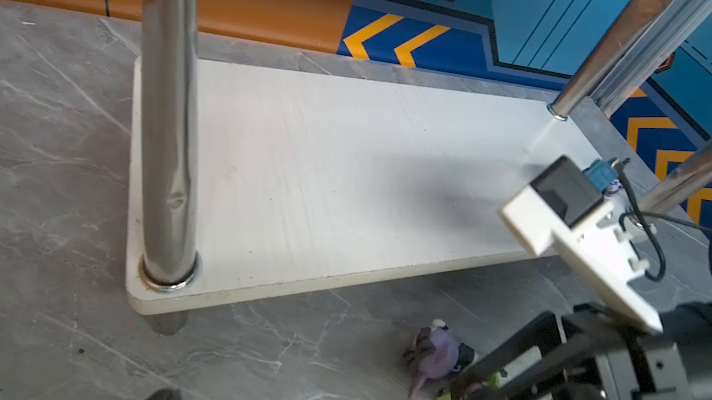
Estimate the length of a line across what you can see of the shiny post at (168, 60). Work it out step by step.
True size ≈ 1.7 cm
Opposite edges: (141, 60), (196, 60)
Size in the image = 196 - 141 = 55 px
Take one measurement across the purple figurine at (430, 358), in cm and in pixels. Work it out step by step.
True size ≈ 3.5 cm
Opposite edges: (416, 336), (444, 378)
Size in the image = sqrt((444 - 416)^2 + (378 - 336)^2) = 50 px
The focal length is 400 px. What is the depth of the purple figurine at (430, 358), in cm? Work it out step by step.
Distance from the camera = focal length * true size / size in the image = 400 * 3.5 / 50 = 28.0 cm
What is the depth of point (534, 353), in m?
0.344
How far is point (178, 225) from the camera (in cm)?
18.4
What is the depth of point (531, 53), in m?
0.699
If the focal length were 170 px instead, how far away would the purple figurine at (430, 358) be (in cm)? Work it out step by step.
Distance from the camera = focal length * true size / size in the image = 170 * 3.5 / 50 = 11.9 cm
